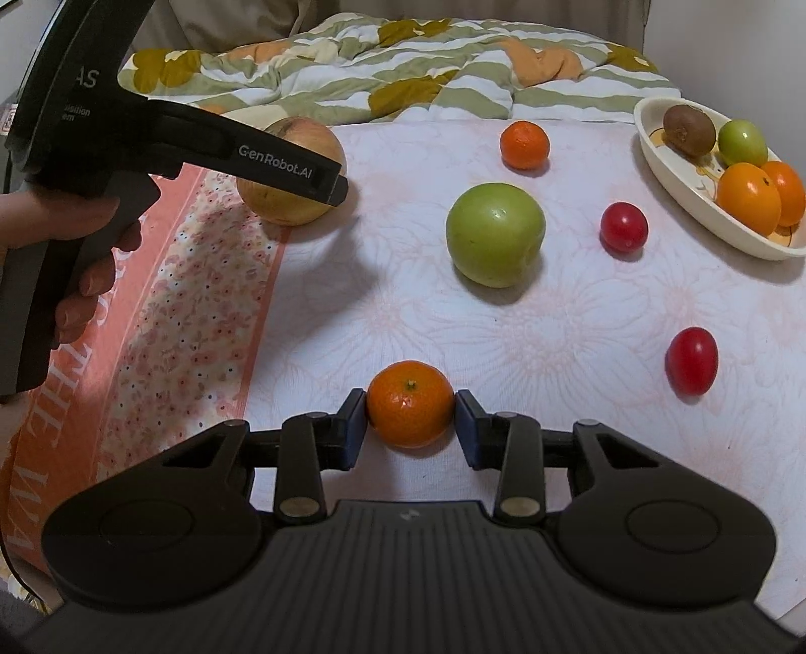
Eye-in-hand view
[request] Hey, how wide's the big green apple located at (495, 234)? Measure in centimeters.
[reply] About 4.8 centimeters
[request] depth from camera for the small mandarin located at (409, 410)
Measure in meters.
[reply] About 0.127 meters
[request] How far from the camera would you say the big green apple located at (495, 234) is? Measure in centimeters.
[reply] About 16.7 centimeters
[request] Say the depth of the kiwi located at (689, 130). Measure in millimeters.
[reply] About 224 millimeters
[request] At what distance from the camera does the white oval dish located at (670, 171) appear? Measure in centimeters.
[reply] About 19.7 centimeters
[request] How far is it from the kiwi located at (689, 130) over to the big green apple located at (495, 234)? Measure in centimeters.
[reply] About 23.7 centimeters
